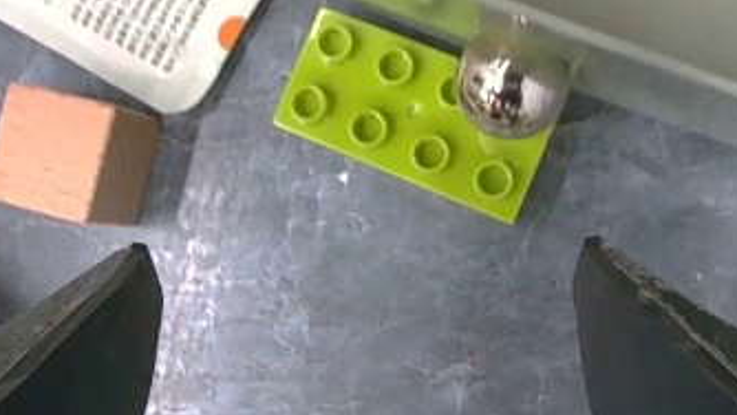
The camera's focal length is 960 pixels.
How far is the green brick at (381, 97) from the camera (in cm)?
23.0
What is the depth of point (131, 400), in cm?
13.1
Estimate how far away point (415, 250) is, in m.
0.244
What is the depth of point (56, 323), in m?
0.108
